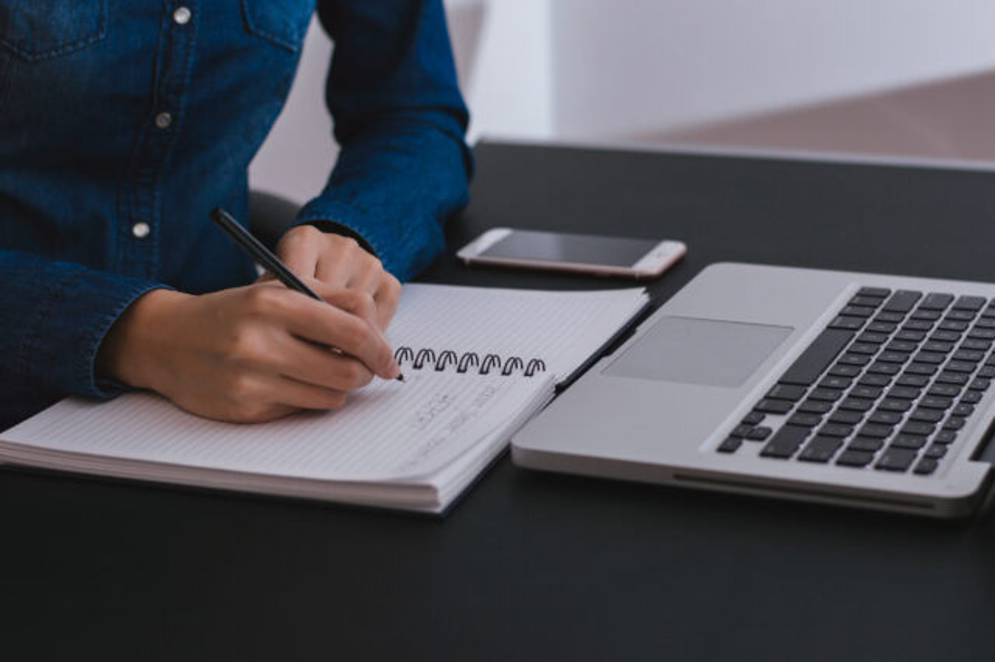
**camera distance: the smartphone less than the black pen located at (263, 255)?**
nope

**camera distance: pixel (555, 566) less than pixel (151, 303)?**
yep

**What depth would a depth sensor at the camera report for pixel (241, 440)?**
0.945 m

**Where along the depth axis is pixel (770, 418), counting from the camera?**
0.907 m

